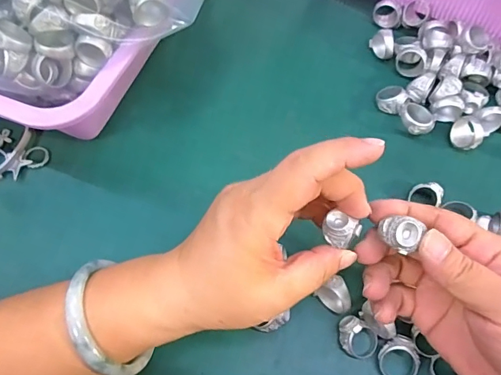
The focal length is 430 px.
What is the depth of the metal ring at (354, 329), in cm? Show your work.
Endpoints: (357, 317), (358, 359)
Real size: about 2.8 cm
Apparent size = sqrt((358 - 357)^2 + (359 - 317)^2) = 42 px
Distance = focal length * real size / apparent size = 430 * 2.8 / 42 = 28.7 cm
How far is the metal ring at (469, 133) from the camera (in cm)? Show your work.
Endpoints: (449, 134), (485, 134)
Real size: about 2.9 cm
Apparent size = 485 - 449 = 36 px
Distance = focal length * real size / apparent size = 430 * 2.9 / 36 = 34.6 cm
